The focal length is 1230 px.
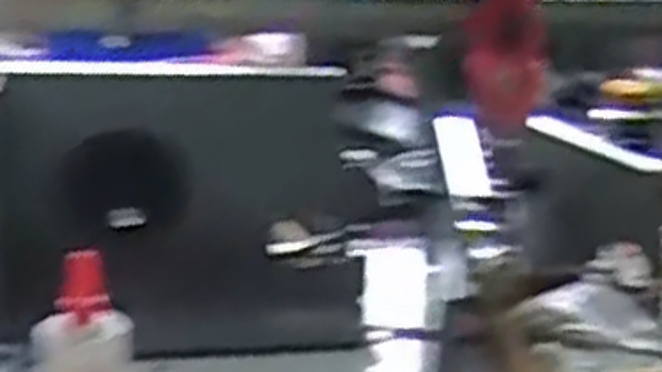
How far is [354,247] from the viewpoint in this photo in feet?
3.716

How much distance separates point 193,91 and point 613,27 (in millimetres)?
817

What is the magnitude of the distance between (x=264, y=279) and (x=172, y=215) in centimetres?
10.3

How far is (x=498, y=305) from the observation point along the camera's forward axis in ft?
3.464

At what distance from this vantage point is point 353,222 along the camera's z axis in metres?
1.126

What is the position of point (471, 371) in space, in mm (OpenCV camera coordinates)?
(119, 157, 1042)

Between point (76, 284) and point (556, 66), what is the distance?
1.186m

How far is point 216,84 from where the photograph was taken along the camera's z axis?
42.87 inches

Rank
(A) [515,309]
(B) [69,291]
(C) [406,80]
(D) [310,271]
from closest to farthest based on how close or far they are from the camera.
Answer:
1. (B) [69,291]
2. (A) [515,309]
3. (D) [310,271]
4. (C) [406,80]

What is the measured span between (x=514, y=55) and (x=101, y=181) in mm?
500

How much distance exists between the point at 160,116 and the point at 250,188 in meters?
0.103

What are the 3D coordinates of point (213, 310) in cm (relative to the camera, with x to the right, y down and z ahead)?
(-10.8, 11.5, 114.7)

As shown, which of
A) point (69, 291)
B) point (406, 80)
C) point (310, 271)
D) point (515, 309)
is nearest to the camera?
point (69, 291)

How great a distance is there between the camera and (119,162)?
110.4cm

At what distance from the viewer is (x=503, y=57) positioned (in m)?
0.731

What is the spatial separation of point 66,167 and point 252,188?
0.162 meters

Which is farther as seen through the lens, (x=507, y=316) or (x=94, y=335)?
(x=507, y=316)

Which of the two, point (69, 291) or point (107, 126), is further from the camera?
point (107, 126)

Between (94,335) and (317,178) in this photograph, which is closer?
(94,335)

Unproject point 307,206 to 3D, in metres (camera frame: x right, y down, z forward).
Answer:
(-0.021, 0.018, 1.123)

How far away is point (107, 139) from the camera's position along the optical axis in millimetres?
1096

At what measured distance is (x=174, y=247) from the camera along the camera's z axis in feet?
3.710

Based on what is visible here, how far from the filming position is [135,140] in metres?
1.102
